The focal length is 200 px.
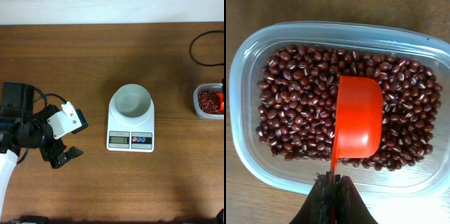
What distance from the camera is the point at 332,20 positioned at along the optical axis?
0.184 m

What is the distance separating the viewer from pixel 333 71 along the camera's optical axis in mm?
147

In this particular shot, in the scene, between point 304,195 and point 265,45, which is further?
point 304,195

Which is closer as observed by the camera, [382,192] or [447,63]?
[447,63]

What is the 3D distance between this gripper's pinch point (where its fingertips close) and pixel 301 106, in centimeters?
7.4

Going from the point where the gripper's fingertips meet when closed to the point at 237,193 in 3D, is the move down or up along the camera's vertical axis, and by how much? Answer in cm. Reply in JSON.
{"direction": "down", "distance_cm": 6.7}

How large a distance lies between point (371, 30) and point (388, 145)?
90 mm

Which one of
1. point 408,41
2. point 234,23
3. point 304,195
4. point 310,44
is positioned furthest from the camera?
point 304,195

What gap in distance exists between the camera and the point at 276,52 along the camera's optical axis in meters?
0.140

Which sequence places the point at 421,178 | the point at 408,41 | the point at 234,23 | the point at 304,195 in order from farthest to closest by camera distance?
the point at 304,195, the point at 421,178, the point at 234,23, the point at 408,41

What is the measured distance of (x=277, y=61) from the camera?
0.142 meters

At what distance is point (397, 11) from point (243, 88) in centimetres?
14.4

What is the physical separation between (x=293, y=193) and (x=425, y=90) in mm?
187

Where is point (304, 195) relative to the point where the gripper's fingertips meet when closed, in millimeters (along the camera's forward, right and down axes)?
(146, -40, 65)

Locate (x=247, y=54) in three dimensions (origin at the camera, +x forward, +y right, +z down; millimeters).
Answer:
(125, -56, -35)

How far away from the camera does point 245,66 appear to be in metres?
0.128

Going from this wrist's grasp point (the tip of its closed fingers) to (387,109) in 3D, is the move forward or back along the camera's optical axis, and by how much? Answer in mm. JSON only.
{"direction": "forward", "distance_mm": 64}

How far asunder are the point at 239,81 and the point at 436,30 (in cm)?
16.7

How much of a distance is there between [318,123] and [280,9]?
0.374 ft

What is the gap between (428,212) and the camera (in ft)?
0.763

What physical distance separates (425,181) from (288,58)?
7.52 inches

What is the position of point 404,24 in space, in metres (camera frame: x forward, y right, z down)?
(0.180, 0.059, -0.078)

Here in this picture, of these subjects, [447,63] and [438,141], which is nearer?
[447,63]

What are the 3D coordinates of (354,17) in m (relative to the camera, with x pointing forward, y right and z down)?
(0.181, 0.015, -0.085)

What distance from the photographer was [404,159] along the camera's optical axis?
16.4cm

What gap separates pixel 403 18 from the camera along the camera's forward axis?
0.178 m

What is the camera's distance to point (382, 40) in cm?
11.6
